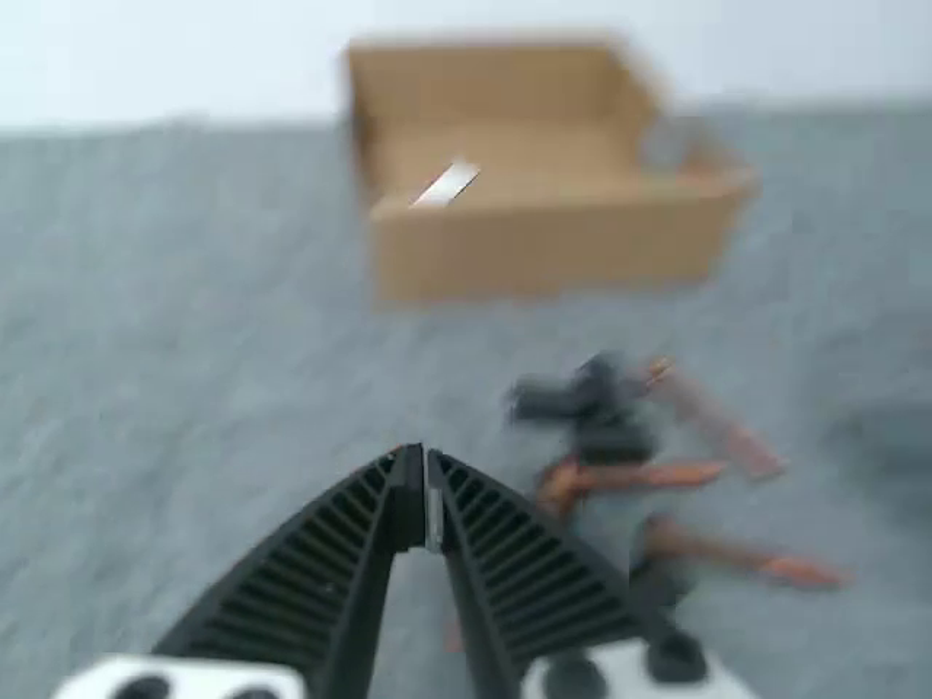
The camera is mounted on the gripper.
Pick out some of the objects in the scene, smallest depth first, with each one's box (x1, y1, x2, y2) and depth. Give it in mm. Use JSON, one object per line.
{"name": "black plastic part", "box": [647, 631, 708, 684], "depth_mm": 77}
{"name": "black plastic part", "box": [153, 444, 695, 699], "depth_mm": 91}
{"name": "black plastic part", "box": [629, 556, 692, 610], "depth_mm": 238}
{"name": "copper pipe fitting", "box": [644, 516, 849, 588], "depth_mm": 256}
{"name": "copper pipe fitting", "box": [536, 459, 725, 520], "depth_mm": 265}
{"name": "black plastic part", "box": [572, 421, 657, 465], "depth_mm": 280}
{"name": "black plastic part", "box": [511, 380, 596, 422], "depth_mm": 292}
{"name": "copper pipe fitting", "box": [647, 357, 785, 479], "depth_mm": 298}
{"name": "black plastic part", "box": [572, 354, 635, 419], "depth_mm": 304}
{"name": "cardboard box", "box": [347, 42, 753, 303], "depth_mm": 439}

